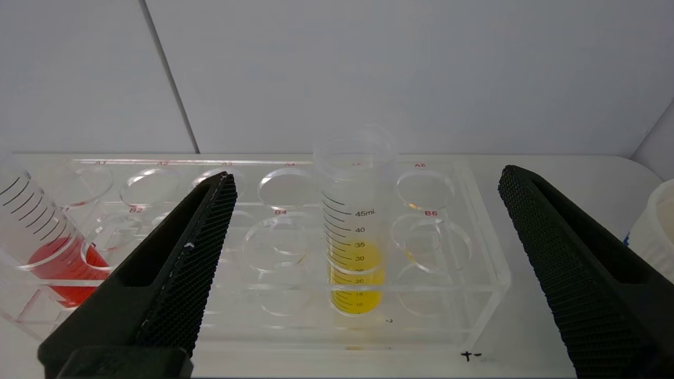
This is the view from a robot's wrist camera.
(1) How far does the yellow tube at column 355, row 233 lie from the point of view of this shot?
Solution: 13.6 cm.
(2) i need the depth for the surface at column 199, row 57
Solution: 26.1 cm.
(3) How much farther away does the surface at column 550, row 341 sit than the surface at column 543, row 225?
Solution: 9.7 cm.
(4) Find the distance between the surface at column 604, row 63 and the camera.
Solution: 25.9 cm.
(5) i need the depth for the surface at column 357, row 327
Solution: 19.9 cm.
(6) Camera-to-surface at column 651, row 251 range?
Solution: 13.8 cm.
